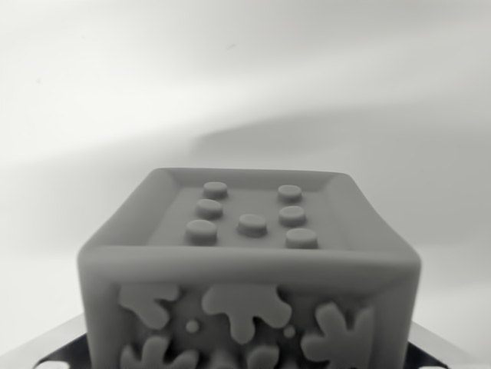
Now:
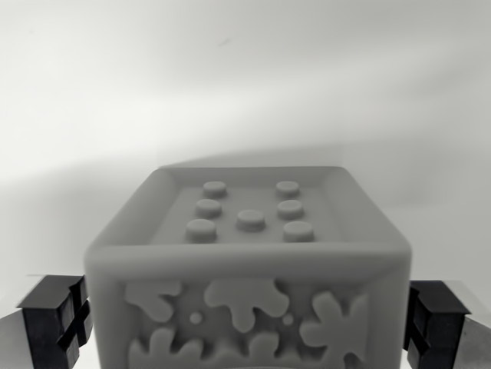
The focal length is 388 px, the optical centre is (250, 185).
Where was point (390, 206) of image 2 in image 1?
[359, 173]
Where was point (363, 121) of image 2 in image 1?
[337, 107]
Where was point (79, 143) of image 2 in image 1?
[118, 125]
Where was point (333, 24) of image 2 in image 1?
[313, 32]
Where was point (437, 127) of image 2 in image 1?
[395, 111]
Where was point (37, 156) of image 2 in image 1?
[86, 135]
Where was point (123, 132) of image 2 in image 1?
[152, 116]
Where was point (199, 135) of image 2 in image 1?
[211, 118]
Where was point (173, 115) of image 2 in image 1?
[190, 103]
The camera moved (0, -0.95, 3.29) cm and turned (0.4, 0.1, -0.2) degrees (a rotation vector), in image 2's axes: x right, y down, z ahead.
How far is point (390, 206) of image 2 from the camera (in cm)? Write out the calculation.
Match in image 1: (359, 173)
Lens distortion: small
With the camera's turn undone = (359, 173) rotated by (-0.4, -0.1, 0.2) degrees = (358, 176)
Shift in x = 358 − 390 = -32 px
Pixels from centre = 358 − 250 = 108 px
Depth = (focal length × move right − pixels from centre × move ahead) ÷ shift = (388 × 0 − 108 × 3.29) ÷ (-32) = (0 − 355.32) ÷ (-32) = -355.32 ÷ (-32) = 11.1 cm
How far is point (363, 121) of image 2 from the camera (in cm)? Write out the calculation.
Match in image 1: (337, 107)
Lens distortion: small
With the camera's turn undone = (337, 107) rotated by (-0.4, -0.1, 0.2) degrees = (336, 110)
Shift in x = 336 − 363 = -27 px
Pixels from centre = 336 − 250 = 86 px
Depth = (focal length × move right − pixels from centre × move ahead) ÷ shift = (388 × 0 − 86 × 3.29) ÷ (-27) = (0 − 282.94) ÷ (-27) = -282.94 ÷ (-27) = 10.5 cm
